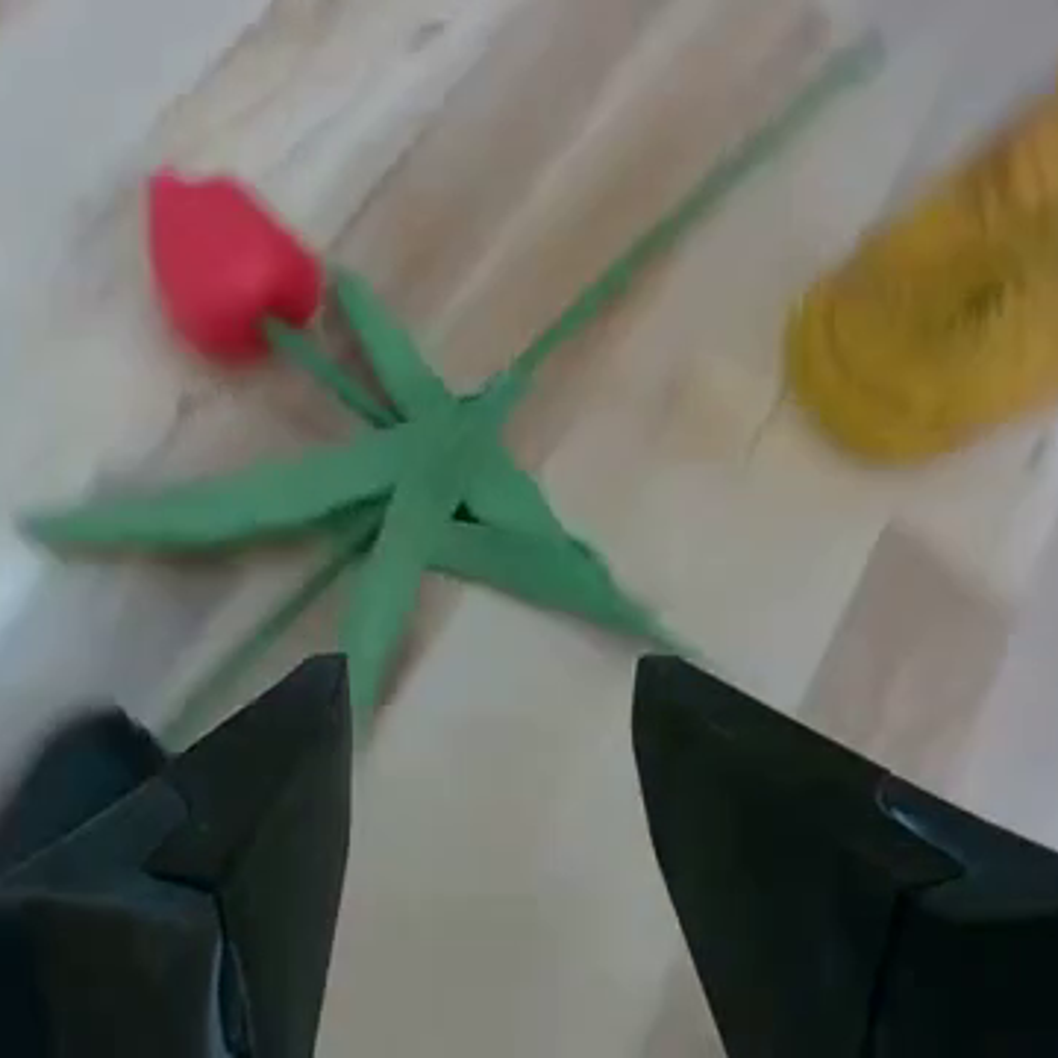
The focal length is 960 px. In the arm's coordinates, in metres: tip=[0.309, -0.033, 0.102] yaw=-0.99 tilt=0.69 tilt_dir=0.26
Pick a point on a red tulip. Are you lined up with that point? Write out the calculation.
Red tulip: at (227, 260)
Going straight down, the gripper lands at: (328, 767)
Offset right in the picture ≈ -0.030 m
Offset up in the picture ≈ 0.104 m
Picture right, in the arm's axes = (cos(yaw), sin(yaw)) = (cos(-0.99), sin(-0.99)) = (0.549, -0.836)
Picture up, in the arm's axes = (-sin(yaw), cos(yaw)) = (0.836, 0.549)
Move = offset right * picture right + offset up * picture up = -0.030 * (0.549, -0.836) + 0.104 * (0.836, 0.549) = (0.070, 0.082) m
New position = tip + move = (0.309, -0.033) + (0.070, 0.082) = (0.379, 0.049) m
Length of the move = sqrt(0.070^2 + 0.082^2) = 0.108 m
Lined up (within 0.02 m)? 0.108 >= 0.02, so no
